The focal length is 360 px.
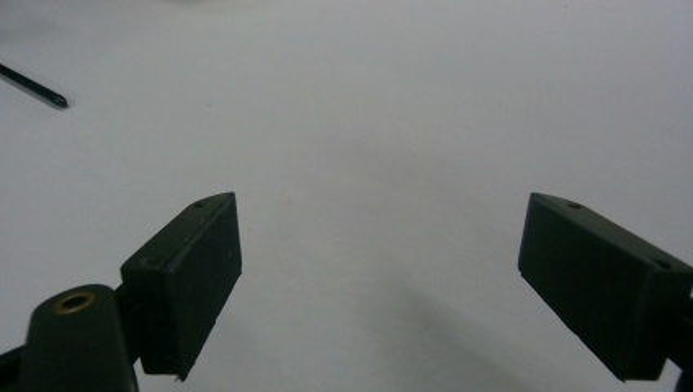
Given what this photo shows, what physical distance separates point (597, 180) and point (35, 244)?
0.266 m

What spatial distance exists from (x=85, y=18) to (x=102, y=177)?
0.638 feet

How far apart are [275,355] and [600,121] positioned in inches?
7.76

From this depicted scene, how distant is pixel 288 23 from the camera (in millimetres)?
267

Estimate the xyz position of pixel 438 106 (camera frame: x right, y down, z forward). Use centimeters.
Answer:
(5.3, -5.0, 20.2)

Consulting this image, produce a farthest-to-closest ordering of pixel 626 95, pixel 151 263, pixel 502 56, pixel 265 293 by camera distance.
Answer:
pixel 502 56 > pixel 626 95 > pixel 265 293 > pixel 151 263

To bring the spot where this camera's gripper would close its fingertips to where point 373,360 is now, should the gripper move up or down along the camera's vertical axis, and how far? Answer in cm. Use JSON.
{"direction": "down", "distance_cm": 5.3}

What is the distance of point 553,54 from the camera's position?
22.4 centimetres

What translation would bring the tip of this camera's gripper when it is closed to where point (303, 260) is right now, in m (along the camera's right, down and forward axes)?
(-0.027, 0.021, 0.039)

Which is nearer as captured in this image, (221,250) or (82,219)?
(221,250)

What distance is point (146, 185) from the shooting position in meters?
0.182

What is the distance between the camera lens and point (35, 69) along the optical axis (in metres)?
0.252

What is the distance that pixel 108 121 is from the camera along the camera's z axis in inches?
8.40

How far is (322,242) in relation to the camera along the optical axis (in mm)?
156

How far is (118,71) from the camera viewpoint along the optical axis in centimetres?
24.5

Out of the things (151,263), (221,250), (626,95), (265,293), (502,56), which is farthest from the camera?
(502,56)

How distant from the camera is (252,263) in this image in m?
0.152

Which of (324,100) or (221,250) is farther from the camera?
(324,100)

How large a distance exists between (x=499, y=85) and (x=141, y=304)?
211mm

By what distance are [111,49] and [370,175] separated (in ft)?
0.745

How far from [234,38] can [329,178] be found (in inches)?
6.09

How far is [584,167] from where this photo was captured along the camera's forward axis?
17.1cm

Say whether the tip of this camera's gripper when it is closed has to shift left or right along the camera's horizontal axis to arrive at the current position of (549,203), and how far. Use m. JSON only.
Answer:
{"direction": "right", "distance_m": 0.041}

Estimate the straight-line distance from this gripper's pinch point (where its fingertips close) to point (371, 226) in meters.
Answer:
0.048

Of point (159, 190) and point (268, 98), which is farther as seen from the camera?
point (268, 98)

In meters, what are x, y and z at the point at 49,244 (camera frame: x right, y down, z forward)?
(-0.138, 0.023, 0.165)

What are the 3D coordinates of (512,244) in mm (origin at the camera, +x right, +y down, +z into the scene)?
(70, 21, 150)
